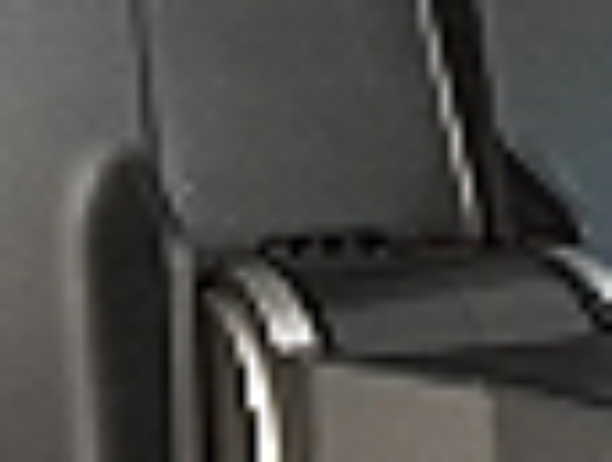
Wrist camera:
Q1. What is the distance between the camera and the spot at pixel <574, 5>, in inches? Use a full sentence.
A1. The spot at pixel <574, 5> sits 22.4 inches from the camera.

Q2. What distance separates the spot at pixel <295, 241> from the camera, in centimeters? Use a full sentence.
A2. The spot at pixel <295, 241> appears at a camera distance of 49.7 centimeters.

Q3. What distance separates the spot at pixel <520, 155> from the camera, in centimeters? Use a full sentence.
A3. The z-distance from the camera to the spot at pixel <520, 155> is 53.9 centimeters.

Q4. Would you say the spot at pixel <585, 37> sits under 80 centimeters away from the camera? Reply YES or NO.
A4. YES.

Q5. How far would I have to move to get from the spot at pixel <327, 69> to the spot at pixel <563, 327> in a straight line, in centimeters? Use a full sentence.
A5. As the crow flies, the spot at pixel <327, 69> to the spot at pixel <563, 327> is 18.4 centimeters.

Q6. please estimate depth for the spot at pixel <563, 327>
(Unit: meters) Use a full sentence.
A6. The spot at pixel <563, 327> is at a depth of 0.437 meters.

